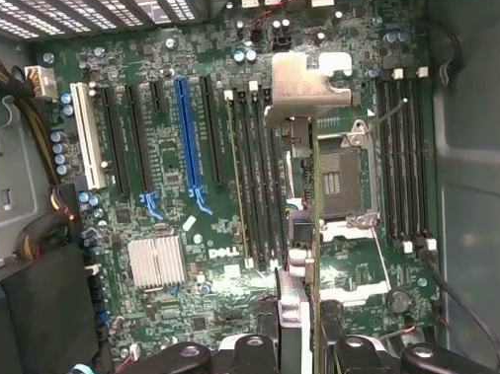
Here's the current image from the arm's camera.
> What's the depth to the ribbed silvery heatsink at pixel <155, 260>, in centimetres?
About 33.5 cm from the camera.
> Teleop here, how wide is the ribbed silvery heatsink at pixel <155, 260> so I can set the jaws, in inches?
That'd be about 1.8 in.
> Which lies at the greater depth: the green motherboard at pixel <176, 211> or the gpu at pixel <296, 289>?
The green motherboard, I'd say.
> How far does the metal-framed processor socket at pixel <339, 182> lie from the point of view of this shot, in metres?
I'd say 0.334 m.
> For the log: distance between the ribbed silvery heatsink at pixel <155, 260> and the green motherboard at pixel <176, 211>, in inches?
Somewhere around 1.8 in.
